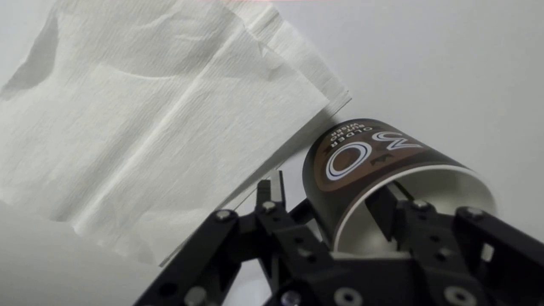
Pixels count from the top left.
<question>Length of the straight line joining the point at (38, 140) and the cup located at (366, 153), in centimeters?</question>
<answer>~21.4 cm</answer>
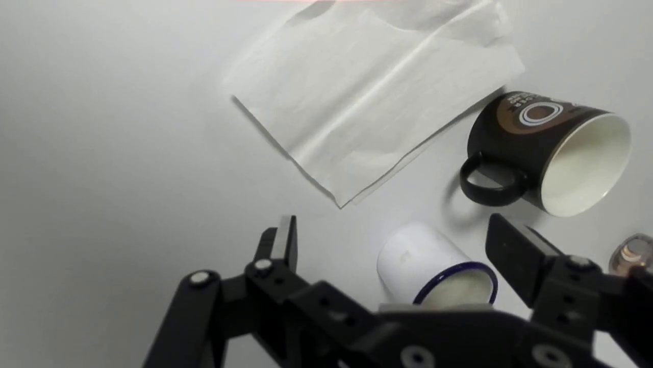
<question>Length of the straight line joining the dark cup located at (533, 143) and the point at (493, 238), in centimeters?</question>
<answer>~16.3 cm</answer>
